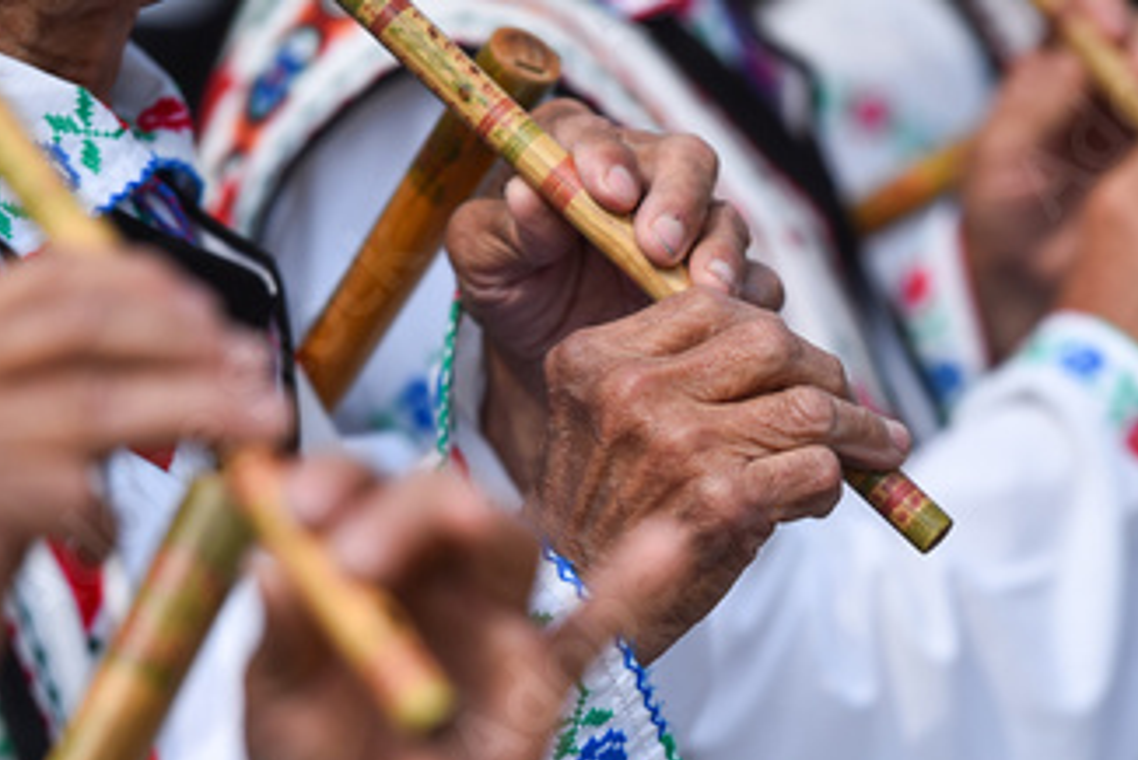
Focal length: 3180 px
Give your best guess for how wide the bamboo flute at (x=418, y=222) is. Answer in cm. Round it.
About 2 centimeters across.
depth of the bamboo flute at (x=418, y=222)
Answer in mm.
I'd say 994 millimeters.
